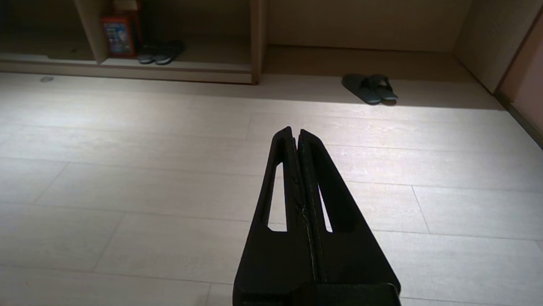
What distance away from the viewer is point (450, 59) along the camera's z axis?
5.894 feet

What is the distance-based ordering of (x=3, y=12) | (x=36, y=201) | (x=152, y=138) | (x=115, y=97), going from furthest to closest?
(x=3, y=12) → (x=115, y=97) → (x=152, y=138) → (x=36, y=201)

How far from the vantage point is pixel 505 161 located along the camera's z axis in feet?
3.715

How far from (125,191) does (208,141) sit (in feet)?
1.162

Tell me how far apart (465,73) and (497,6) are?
13.55 inches

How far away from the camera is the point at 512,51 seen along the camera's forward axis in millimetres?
1354

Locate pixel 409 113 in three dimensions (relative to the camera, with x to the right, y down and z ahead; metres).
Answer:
(0.626, -0.180, 1.362)

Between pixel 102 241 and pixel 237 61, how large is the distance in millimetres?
1077

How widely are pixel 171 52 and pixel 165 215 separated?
99.3 centimetres

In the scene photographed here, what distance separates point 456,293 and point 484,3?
5.055 ft

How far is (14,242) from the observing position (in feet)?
2.765

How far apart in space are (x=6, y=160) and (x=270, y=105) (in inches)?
40.94

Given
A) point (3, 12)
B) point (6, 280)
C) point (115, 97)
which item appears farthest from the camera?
point (3, 12)

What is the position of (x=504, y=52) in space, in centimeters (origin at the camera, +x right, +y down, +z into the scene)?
(110.7, -47.7, 140.6)

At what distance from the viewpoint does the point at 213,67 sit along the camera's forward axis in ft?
5.037

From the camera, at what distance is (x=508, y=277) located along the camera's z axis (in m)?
0.794

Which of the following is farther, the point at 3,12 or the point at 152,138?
the point at 3,12

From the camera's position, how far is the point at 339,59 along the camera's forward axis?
177.6 cm

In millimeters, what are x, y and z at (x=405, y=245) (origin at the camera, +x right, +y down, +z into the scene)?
(383, 265, 859)

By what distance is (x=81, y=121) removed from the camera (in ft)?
4.202

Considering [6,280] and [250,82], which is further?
[250,82]

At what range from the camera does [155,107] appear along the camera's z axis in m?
1.367

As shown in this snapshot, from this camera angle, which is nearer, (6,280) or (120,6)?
(6,280)
